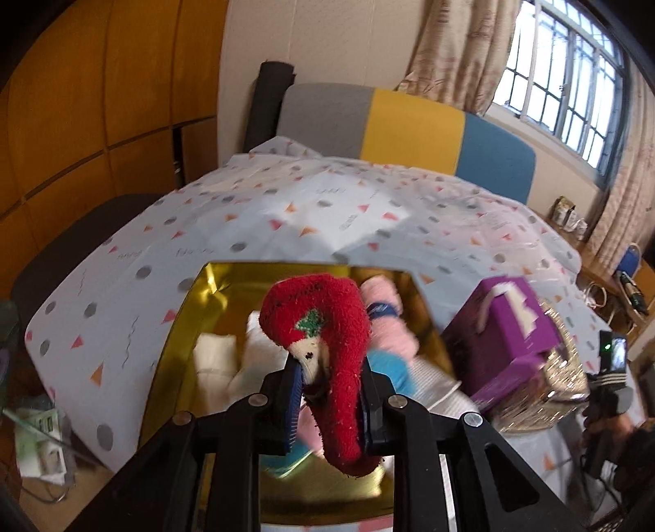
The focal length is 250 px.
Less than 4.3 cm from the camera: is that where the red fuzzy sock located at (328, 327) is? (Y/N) N
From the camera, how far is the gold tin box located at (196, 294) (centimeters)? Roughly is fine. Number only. 28
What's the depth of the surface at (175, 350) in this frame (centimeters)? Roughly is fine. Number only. 22
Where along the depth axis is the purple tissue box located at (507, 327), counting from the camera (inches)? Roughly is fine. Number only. 7
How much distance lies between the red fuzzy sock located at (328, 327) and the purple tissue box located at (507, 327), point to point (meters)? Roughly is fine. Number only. 0.18
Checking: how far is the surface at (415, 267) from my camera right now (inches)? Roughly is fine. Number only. 17
